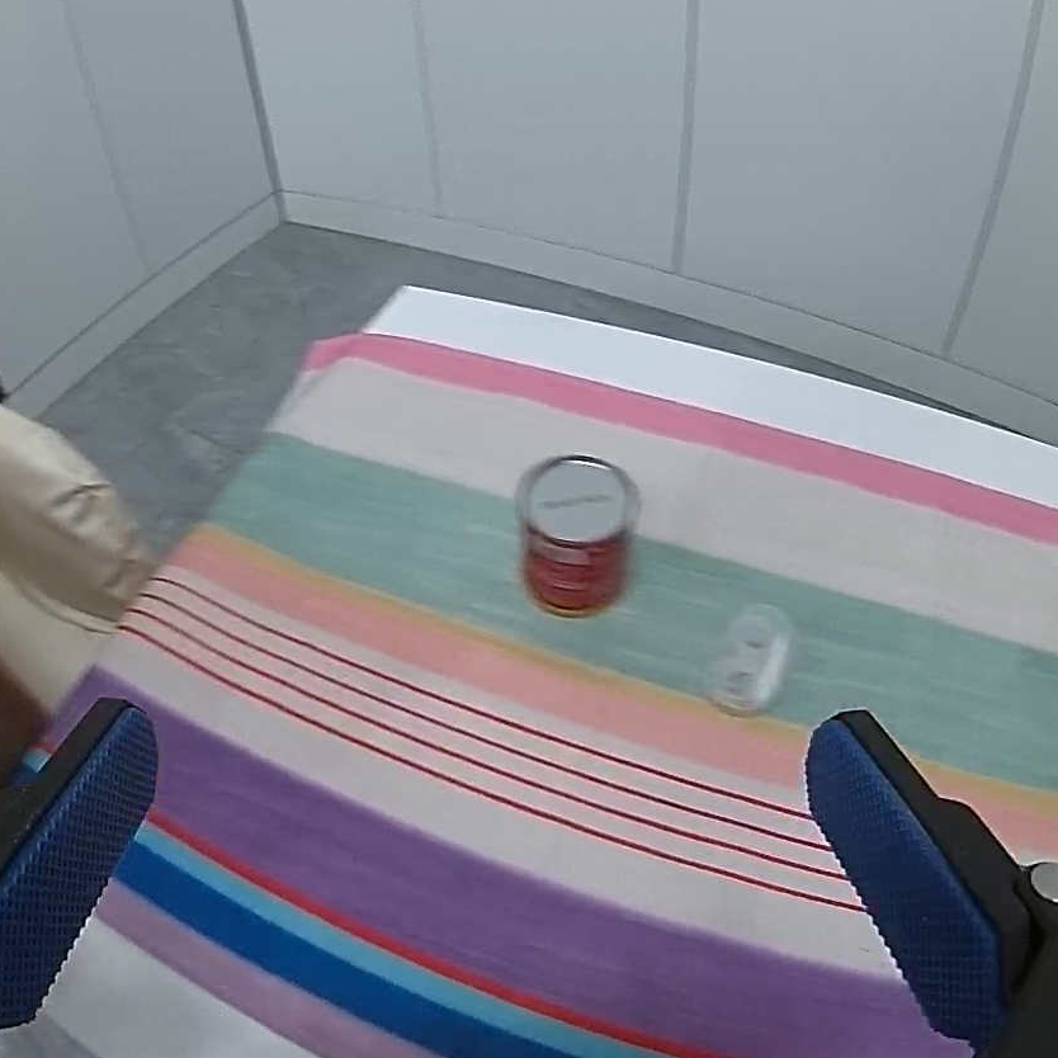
Is the red can near (575, 502)'s width under 10 centimetres? (Y/N)
Y
Actual length of the red can near (575, 502), please. Tell me briefly.
Approximately 7.9 centimetres.
Range to the striped cloth near (470, 840)? Tell me briefly.
The striped cloth near (470, 840) sits about 31.8 centimetres away.
Next, the distance between the striped cloth near (470, 840) and the red can near (575, 502). Tell me briefly.
My estimate is 16.3 centimetres.
